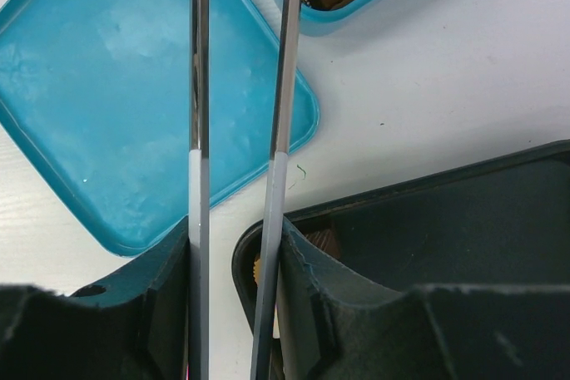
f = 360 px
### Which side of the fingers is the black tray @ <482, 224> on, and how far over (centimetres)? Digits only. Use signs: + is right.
16.2

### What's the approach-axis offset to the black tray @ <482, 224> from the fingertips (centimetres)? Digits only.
4.5

